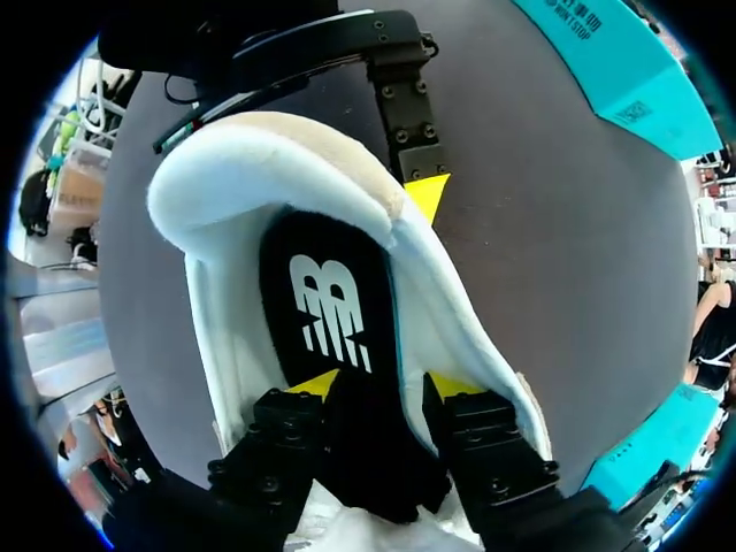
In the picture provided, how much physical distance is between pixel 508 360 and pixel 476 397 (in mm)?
84

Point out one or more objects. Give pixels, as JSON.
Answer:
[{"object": "black insole", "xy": [328, 300]}]

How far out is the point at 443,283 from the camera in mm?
79

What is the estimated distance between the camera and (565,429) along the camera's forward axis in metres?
0.151

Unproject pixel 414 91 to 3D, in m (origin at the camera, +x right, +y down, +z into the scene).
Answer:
(0.012, -0.077, 0.074)

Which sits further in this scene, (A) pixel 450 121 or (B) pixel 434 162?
(A) pixel 450 121

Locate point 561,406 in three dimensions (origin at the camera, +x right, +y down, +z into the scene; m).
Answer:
(0.155, 0.109, 0.150)

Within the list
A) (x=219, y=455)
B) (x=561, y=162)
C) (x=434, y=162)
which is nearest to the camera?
(x=434, y=162)

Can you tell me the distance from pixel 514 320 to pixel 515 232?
0.192ft

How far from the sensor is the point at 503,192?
0.139 meters

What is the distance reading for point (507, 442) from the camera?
0.198ft

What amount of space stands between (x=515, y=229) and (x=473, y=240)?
0.033 m

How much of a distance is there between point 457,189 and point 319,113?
11.1 cm

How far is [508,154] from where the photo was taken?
0.137 m

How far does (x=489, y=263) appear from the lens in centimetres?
14.3

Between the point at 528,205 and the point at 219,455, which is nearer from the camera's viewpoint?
the point at 528,205

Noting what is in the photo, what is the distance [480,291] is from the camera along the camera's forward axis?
0.475 ft

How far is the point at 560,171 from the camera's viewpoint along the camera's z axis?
137 millimetres
